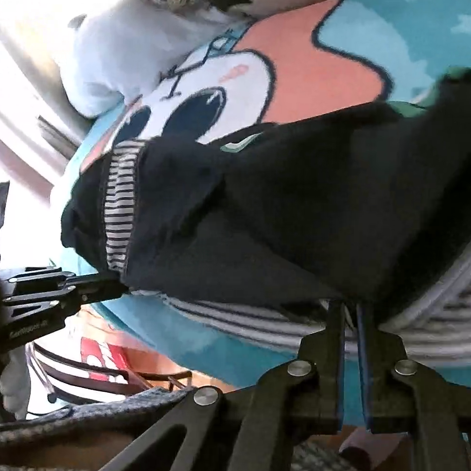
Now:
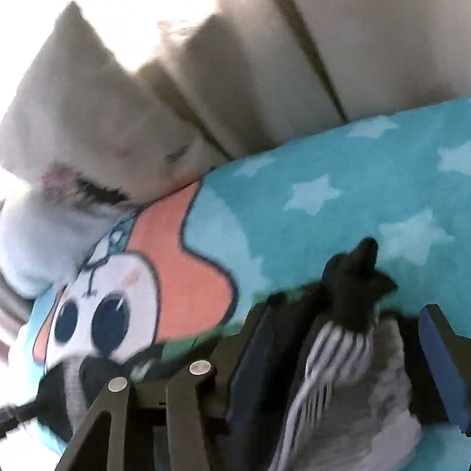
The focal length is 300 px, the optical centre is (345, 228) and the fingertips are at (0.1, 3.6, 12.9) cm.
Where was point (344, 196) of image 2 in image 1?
out of view
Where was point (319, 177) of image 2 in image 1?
out of view
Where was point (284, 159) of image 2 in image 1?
out of view
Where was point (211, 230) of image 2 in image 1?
[358, 32]
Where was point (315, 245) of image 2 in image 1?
out of view
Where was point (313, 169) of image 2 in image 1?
out of view
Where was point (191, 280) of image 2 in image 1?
[324, 71]
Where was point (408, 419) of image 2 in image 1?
out of view
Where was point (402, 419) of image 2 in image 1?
out of view
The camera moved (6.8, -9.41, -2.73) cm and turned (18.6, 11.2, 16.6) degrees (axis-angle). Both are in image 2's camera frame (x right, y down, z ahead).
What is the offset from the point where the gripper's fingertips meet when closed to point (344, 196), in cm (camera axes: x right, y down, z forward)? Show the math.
Same point in image 1: out of view, so can't triangulate
Depth by eye ≈ 28.9 cm
Right of the camera = (x - centre x) × depth / focal length = (344 - 345) × 28.9 / 300 = -0.1 cm
Down from the camera = (y - centre y) × depth / focal length = (196 - 228) × 28.9 / 300 = -3.1 cm
Offset = (right, down, depth) - fingertips = (-0.1, -3.1, 28.9) - (0.1, 3.6, 12.9) = (-0.2, -6.7, 16.0) cm
Between the fingers? no
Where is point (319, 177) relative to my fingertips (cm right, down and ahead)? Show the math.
Same point in image 1: out of view, so can't triangulate
Depth by eye ≈ 31.4 cm
Right of the camera ≈ -2.7 cm
Down from the camera ≈ -5.5 cm
Offset = (right, down, depth) - fingertips = (-2.7, -5.5, 31.4) - (0.1, 3.6, 12.9) = (-2.8, -9.1, 18.5) cm
Between the fingers? no
